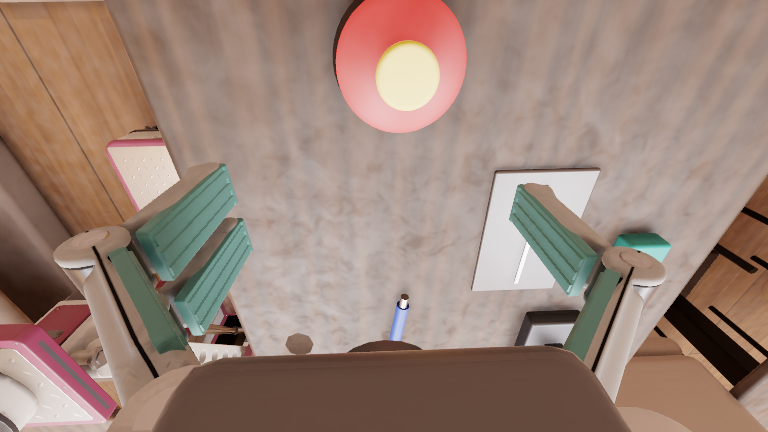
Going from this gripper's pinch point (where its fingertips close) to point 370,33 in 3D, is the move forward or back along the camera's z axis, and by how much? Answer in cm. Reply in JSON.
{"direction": "forward", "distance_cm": 9.5}

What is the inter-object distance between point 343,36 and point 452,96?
0.10 m

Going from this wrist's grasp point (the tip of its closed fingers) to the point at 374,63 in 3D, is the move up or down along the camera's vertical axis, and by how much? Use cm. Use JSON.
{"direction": "up", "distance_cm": 11.6}

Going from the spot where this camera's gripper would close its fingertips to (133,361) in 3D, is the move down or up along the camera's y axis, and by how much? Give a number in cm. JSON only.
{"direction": "down", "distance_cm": 3.0}

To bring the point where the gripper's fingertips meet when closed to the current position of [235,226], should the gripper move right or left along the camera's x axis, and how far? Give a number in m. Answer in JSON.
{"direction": "left", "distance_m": 0.061}

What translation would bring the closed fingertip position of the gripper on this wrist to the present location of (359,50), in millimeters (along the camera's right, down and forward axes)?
(-17, -125, 102)

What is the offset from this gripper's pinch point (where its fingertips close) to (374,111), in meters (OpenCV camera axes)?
(-0.006, -0.086, 0.128)

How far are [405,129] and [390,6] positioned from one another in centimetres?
9.3

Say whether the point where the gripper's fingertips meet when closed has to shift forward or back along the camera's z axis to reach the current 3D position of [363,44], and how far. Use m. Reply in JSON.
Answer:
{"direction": "forward", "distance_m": 0.099}

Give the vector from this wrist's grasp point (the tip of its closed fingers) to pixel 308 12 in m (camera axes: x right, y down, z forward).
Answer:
(-0.071, -0.194, 0.159)

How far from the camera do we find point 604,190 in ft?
1.35

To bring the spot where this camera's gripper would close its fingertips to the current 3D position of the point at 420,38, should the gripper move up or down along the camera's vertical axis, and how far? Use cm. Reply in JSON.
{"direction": "up", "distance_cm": 13.2}

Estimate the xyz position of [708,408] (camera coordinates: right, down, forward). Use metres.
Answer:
(0.956, 0.567, 0.881)

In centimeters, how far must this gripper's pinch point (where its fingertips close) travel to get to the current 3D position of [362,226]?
30.0

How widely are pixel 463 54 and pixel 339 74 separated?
10.2 cm

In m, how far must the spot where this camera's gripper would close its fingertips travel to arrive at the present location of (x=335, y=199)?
0.28

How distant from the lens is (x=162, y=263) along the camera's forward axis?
85 mm

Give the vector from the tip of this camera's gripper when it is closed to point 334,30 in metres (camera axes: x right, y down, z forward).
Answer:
(-0.047, -0.182, 0.168)

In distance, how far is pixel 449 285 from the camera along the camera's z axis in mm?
502

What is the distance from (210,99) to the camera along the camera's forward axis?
0.33 meters
